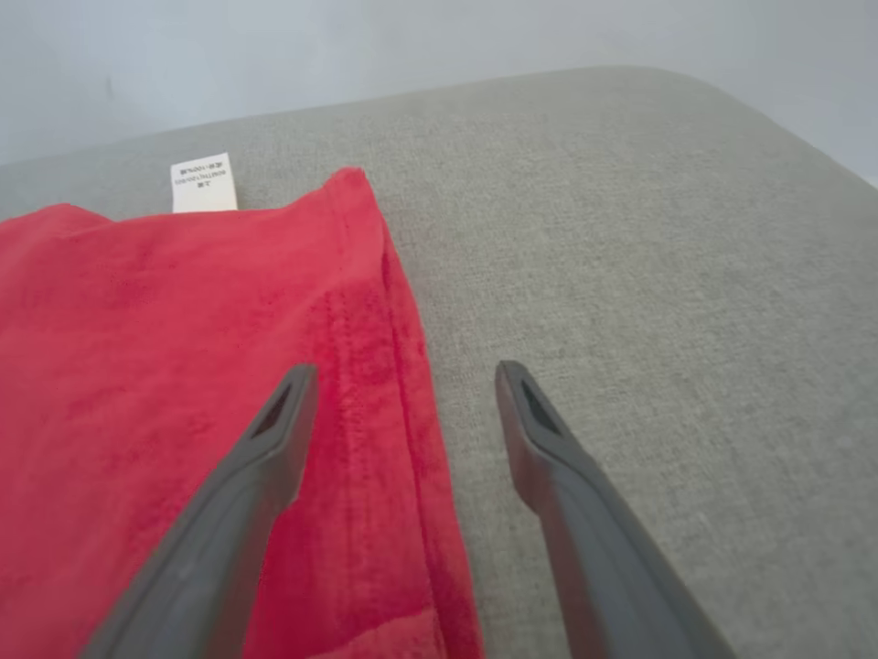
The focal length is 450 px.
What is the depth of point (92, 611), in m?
0.10
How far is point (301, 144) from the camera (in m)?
0.24
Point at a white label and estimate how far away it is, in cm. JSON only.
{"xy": [204, 183], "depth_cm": 19.1}
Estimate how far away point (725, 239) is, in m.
0.17
